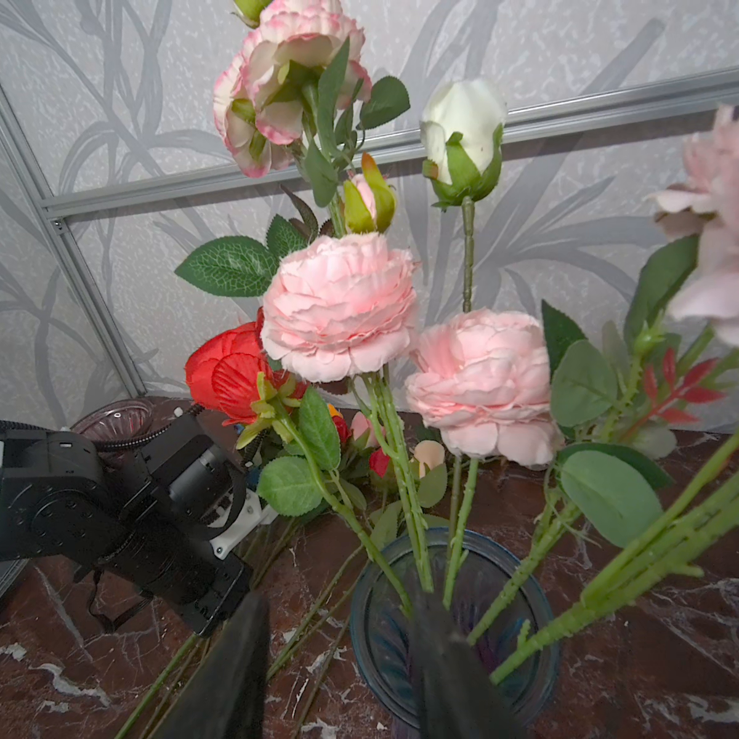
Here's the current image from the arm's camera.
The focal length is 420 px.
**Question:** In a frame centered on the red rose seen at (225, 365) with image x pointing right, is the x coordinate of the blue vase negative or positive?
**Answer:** Positive

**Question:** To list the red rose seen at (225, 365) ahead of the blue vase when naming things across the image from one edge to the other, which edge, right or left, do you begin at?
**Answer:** Left

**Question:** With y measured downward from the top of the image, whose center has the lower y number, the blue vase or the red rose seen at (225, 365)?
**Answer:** The red rose

